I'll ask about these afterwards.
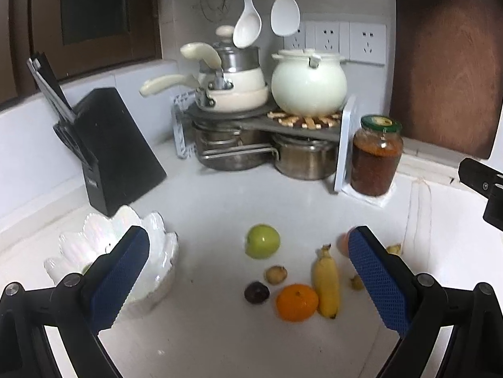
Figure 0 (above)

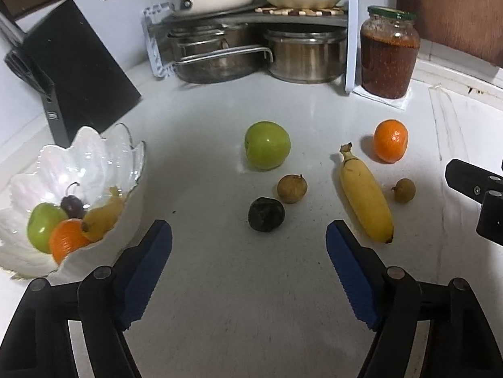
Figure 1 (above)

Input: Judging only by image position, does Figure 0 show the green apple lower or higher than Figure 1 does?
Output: lower
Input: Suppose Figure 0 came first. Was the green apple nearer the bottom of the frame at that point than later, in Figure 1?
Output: yes
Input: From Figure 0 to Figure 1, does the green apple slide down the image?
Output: no
